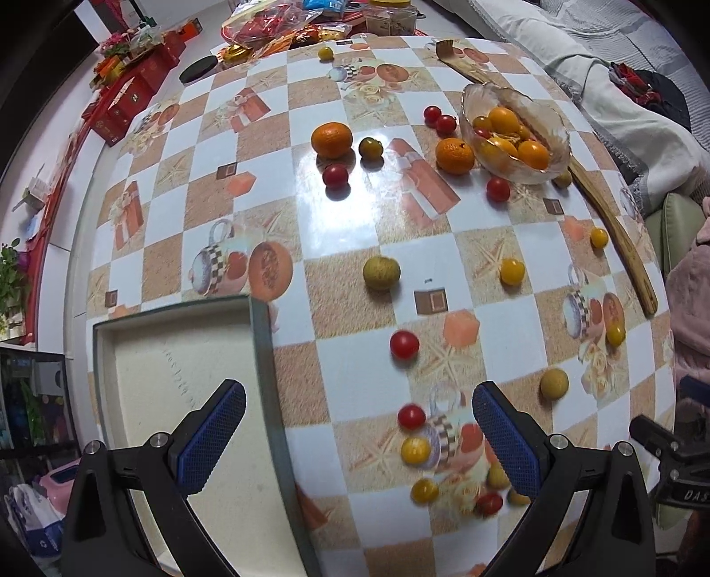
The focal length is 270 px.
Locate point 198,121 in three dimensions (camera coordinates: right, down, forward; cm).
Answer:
(-22.2, -25.2, 27.1)

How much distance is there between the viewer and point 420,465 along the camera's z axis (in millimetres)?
186

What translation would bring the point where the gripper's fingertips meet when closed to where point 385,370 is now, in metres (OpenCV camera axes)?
(0.022, 0.016, 0.072)

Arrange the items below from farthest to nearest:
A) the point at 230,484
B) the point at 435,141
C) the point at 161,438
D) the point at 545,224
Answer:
the point at 435,141
the point at 545,224
the point at 230,484
the point at 161,438

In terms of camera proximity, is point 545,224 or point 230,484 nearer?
point 230,484

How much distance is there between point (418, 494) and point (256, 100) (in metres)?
0.46

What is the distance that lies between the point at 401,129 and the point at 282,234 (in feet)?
0.54

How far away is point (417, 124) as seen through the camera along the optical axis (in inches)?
9.53

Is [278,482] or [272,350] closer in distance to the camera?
[278,482]

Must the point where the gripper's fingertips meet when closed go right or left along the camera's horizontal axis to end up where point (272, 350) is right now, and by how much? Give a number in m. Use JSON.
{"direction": "left", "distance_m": 0.067}

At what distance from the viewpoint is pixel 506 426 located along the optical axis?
0.07 m

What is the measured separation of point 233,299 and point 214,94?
0.35 metres

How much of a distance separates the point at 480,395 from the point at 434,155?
228mm

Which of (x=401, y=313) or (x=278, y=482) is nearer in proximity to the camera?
(x=278, y=482)

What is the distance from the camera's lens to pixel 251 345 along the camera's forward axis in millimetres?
208

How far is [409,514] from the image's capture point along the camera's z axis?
17.8 centimetres

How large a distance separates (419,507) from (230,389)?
0.624ft

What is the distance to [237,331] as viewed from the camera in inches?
8.30

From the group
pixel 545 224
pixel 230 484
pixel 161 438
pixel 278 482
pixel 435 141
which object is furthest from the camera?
pixel 435 141

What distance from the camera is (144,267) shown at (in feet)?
0.77

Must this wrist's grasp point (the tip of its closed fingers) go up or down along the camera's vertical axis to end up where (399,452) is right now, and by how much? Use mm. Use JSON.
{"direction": "down", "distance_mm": 82}

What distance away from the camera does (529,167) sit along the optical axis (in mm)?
176

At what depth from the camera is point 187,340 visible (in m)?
0.21

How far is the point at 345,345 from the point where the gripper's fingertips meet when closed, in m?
0.08

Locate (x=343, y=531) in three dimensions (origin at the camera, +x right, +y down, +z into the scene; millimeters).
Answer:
(-12, 200, 177)

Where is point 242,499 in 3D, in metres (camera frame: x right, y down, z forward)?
(-0.103, 0.176, 0.182)

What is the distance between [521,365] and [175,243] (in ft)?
1.14
